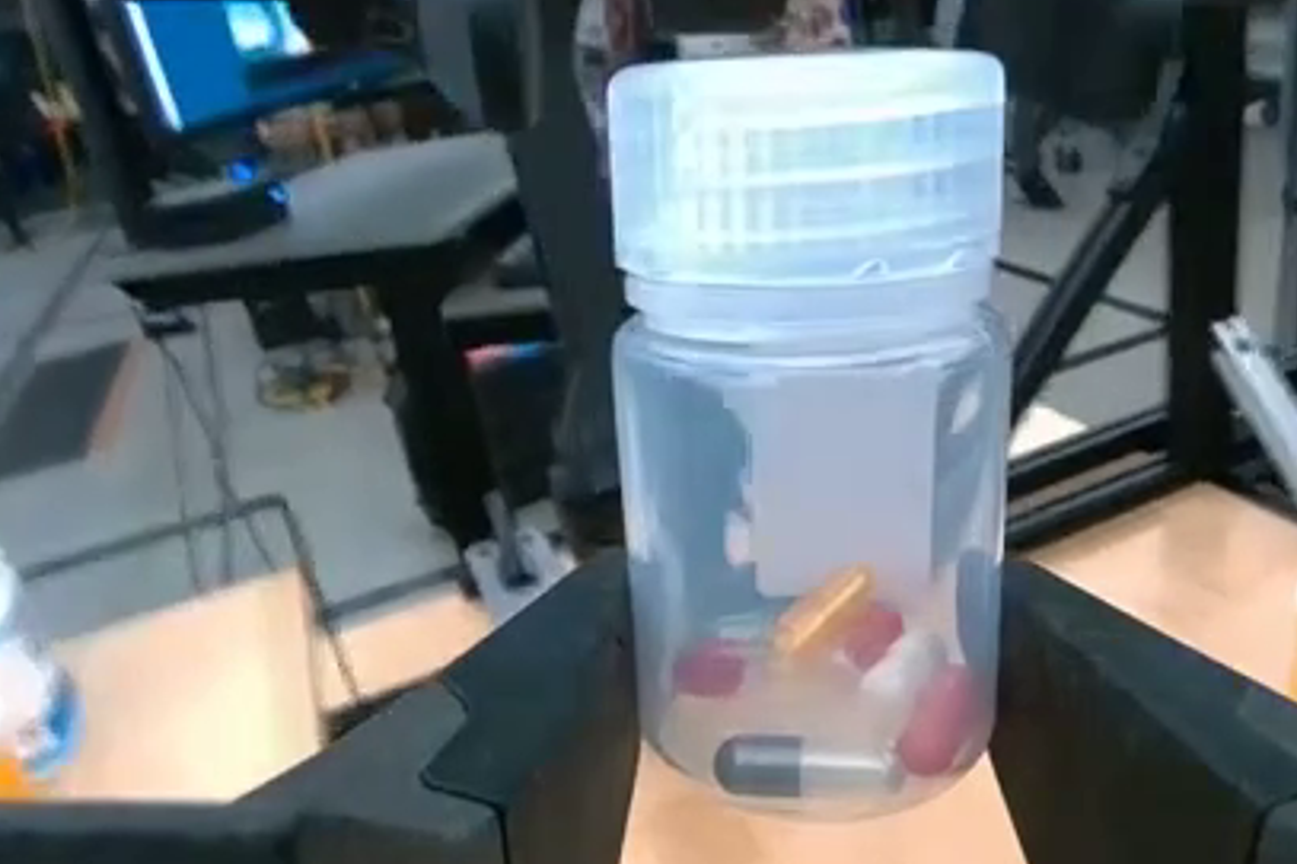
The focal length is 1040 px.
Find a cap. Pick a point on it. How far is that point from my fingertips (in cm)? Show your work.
Where the fingertips would meet: at (802, 611), depth: about 11.0 cm
Cap: at (801, 164), depth: about 7.5 cm
Forward = object depth - fingertip depth = 7.5 - 11.0 = -3.5 cm
Right of the fingertips: about -0.3 cm
Down from the fingertips: about -3.8 cm
Distance = sqrt(forward^2 + right^2 + down^2) = sqrt((-3.5)^2 + (-0.3)^2 + (-3.8)^2) = 5.2 cm
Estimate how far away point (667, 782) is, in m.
0.493
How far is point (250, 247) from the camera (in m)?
1.122
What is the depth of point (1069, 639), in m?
0.082
